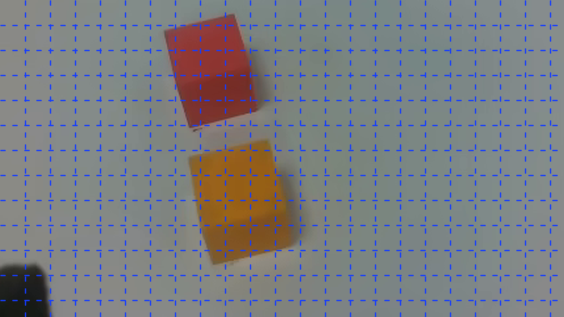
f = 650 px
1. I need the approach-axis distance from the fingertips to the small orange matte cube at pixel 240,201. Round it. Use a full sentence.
The axial distance from the jaws to the small orange matte cube at pixel 240,201 is 20 cm.
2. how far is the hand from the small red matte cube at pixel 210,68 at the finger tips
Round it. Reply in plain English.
Straight-line range from the fingertips to the small red matte cube at pixel 210,68: 30 cm.
